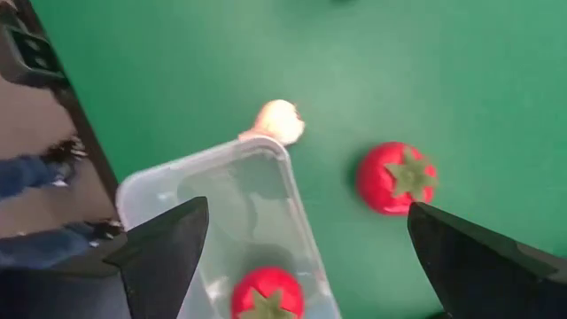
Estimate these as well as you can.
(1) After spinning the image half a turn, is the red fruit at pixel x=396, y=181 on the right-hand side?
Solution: no
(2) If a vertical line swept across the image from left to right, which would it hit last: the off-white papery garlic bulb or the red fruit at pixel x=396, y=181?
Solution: the red fruit
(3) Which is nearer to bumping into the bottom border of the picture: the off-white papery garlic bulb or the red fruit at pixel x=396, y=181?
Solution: the red fruit
